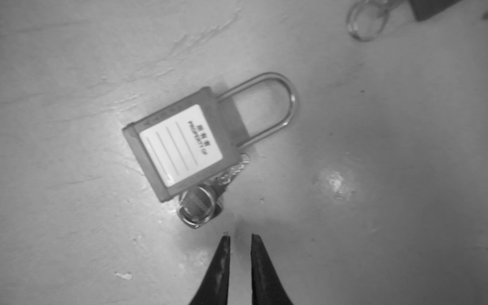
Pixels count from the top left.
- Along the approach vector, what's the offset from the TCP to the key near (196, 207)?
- 0.017m
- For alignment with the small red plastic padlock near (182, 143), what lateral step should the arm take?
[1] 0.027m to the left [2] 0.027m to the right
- 1
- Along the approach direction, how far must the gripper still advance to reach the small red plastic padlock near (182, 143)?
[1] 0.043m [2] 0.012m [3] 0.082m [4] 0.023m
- 2
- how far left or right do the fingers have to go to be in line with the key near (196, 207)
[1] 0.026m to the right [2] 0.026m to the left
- 2
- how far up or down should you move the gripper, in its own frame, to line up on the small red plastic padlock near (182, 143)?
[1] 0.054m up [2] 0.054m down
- 1
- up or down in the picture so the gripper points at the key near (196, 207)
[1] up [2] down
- 1
